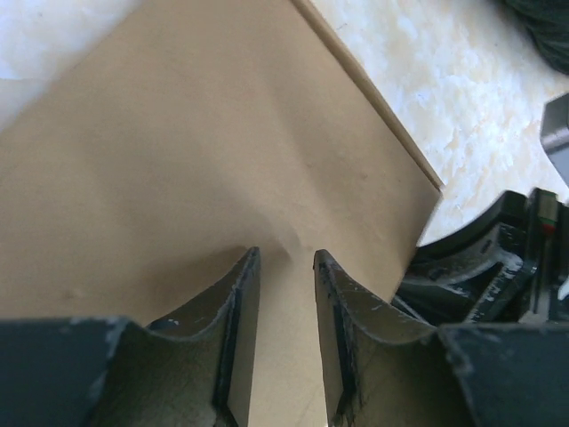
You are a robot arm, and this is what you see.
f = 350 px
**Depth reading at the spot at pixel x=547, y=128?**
127 millimetres.

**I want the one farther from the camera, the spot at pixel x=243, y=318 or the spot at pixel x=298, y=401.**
The spot at pixel x=298, y=401.

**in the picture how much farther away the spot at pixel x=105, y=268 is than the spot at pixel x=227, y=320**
52 millimetres.

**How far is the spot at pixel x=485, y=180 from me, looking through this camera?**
346 millimetres.

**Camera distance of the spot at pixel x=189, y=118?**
152 millimetres.

